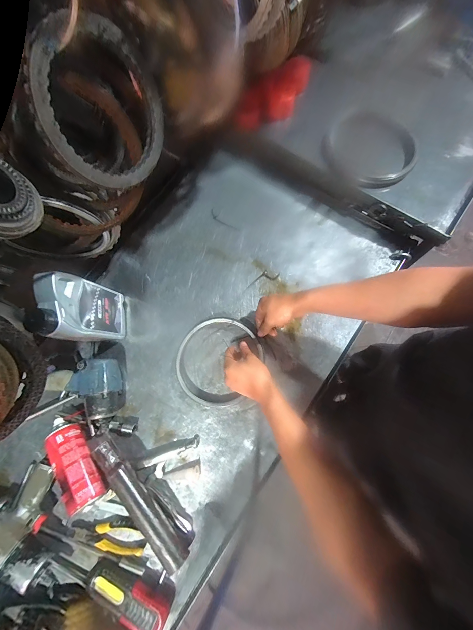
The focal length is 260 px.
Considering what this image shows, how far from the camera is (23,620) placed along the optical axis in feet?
1.676

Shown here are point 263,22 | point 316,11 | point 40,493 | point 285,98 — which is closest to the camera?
point 263,22

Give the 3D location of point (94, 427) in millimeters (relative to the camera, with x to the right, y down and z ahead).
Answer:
(-312, 248, 581)

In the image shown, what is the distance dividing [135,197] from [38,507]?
2.088 ft

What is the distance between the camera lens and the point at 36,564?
19.65 inches

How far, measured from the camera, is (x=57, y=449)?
52.8 cm

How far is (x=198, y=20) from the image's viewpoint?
0.348m

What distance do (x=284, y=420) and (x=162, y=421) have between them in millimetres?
305

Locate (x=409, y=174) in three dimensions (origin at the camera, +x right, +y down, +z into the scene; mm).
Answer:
(395, -322, 578)

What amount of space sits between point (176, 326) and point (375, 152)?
0.646 meters

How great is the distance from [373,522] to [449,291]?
32.0 cm

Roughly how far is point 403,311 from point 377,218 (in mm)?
310

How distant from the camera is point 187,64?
383 mm

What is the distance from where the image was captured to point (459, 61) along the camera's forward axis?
0.635 m

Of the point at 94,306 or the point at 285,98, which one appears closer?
the point at 94,306

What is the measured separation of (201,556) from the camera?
1.687ft

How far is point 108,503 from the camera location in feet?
1.813

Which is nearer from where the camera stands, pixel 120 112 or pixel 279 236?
pixel 120 112

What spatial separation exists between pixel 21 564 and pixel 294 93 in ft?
3.854

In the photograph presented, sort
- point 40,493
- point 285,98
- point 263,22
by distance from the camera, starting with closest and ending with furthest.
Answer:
point 263,22 → point 40,493 → point 285,98

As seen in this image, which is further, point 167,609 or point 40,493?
point 40,493

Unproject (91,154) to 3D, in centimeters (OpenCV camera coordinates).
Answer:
(-22.7, -25.2, 41.1)

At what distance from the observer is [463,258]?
1318mm
